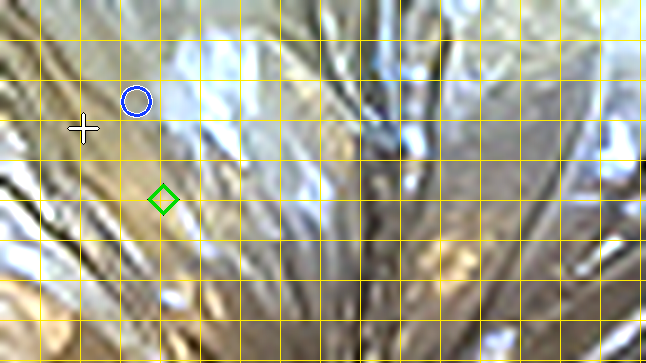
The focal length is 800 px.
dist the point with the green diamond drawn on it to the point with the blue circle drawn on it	0.6 inches
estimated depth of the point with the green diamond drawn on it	4.8 inches
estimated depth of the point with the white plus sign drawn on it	4.8 inches
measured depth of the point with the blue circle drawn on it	4.9 inches
